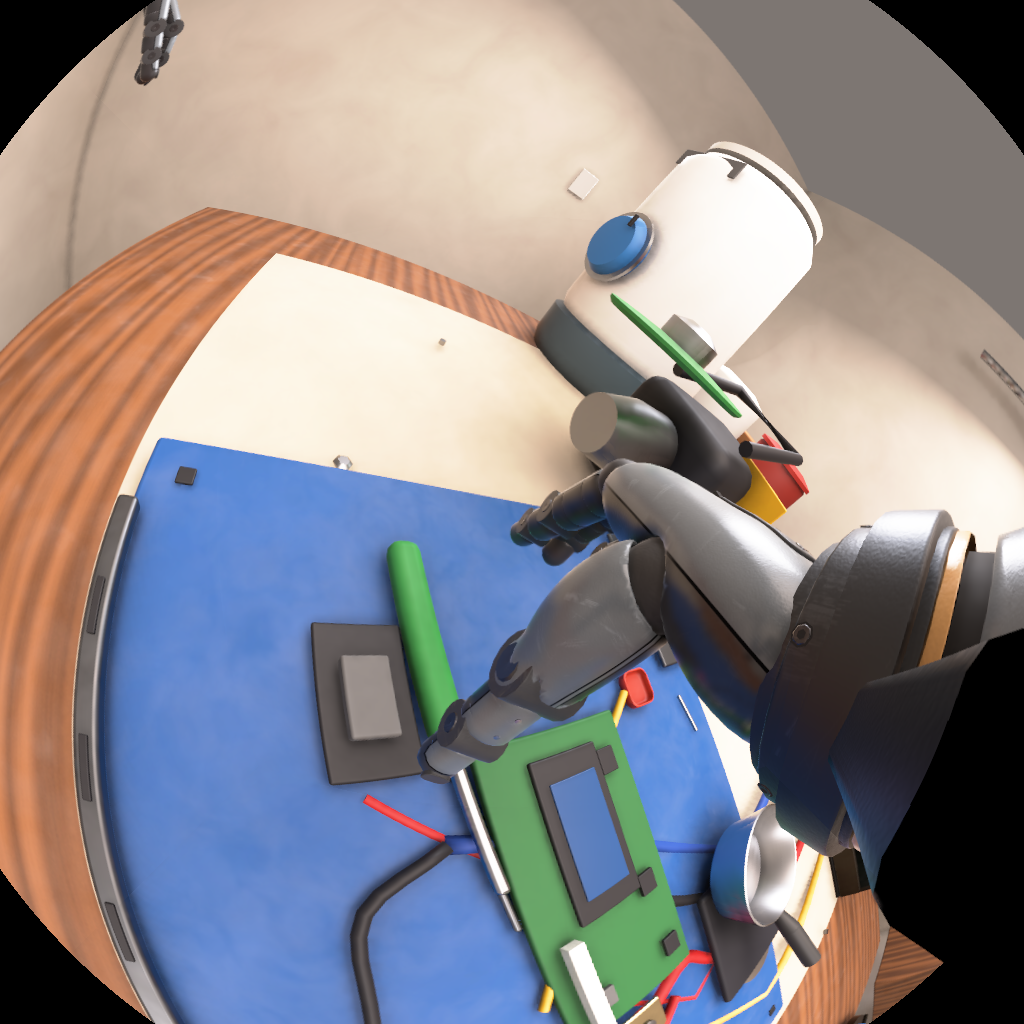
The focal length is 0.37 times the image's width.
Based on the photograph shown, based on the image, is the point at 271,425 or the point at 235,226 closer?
the point at 271,425

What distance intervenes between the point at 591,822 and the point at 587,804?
1.5 cm

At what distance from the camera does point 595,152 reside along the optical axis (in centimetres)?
115.2

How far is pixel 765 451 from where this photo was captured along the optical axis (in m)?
0.435

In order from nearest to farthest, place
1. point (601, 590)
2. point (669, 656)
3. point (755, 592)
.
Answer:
1. point (755, 592)
2. point (601, 590)
3. point (669, 656)

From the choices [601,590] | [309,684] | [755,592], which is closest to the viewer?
[755,592]

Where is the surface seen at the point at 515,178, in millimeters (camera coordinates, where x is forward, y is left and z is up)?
(1225, -16, 1501)

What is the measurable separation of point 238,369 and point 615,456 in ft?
1.489

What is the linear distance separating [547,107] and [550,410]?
157.9cm

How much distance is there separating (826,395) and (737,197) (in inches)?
56.41

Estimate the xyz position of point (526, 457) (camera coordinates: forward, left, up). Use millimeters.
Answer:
(523, -20, 76)

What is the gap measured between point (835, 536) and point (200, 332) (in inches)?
85.97

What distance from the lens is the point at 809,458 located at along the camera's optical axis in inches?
57.50

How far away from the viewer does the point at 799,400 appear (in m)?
1.510

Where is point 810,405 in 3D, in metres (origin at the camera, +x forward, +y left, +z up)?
(1.458, -1.539, 0.549)

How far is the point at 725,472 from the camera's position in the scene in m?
0.437

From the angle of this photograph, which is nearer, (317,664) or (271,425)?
(317,664)

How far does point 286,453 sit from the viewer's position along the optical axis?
298mm

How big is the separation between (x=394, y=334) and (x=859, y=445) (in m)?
1.978

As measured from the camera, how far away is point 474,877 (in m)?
0.152

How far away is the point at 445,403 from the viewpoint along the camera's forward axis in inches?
19.46

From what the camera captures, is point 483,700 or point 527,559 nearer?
point 483,700

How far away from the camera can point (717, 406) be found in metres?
1.158
